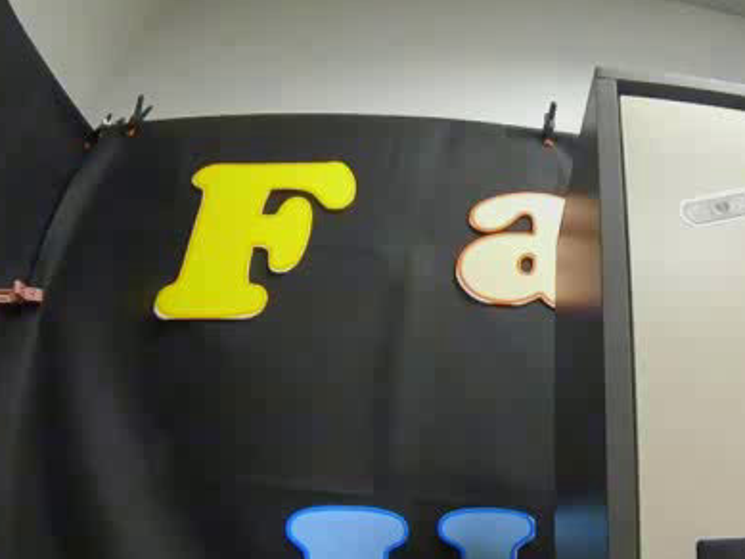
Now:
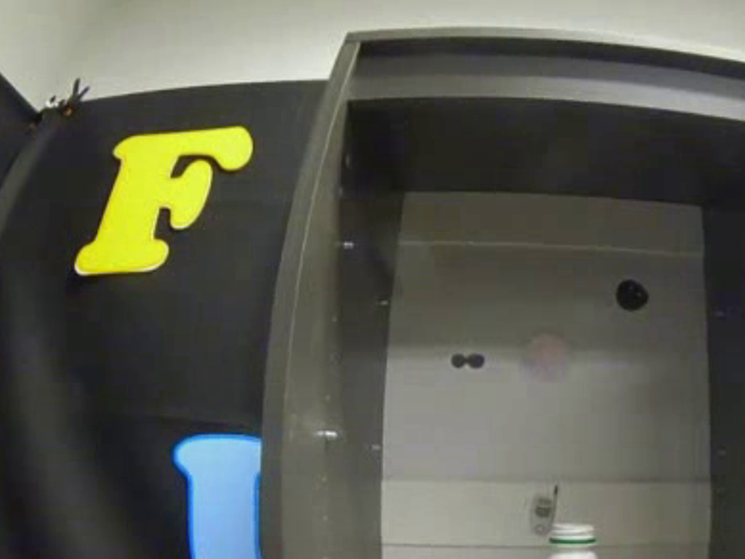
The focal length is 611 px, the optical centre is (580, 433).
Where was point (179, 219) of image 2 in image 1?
[277, 261]
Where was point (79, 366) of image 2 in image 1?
[161, 422]
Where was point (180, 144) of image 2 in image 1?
[273, 177]
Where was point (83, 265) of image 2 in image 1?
[164, 307]
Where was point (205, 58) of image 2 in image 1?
[275, 85]
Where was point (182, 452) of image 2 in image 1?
[296, 525]
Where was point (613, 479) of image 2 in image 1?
out of view
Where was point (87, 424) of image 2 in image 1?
[174, 487]
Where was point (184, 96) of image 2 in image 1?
[264, 124]
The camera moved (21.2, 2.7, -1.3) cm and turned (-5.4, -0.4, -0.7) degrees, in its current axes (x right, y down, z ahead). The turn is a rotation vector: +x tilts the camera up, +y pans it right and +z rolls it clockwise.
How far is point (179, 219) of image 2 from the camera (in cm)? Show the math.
Same point in image 1: (277, 261)
Lens distortion: too large to triangulate
Depth ≈ 79.1 cm
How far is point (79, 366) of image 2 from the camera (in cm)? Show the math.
Same point in image 1: (161, 422)
Lens distortion: too large to triangulate
Depth ≈ 71.9 cm
